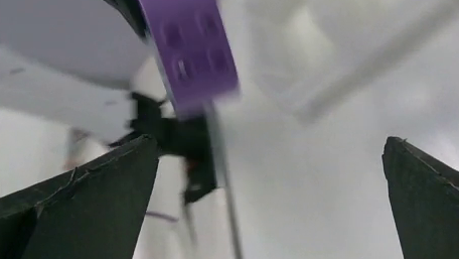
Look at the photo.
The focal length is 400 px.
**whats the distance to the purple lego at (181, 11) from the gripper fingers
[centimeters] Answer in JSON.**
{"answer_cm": 7.2}

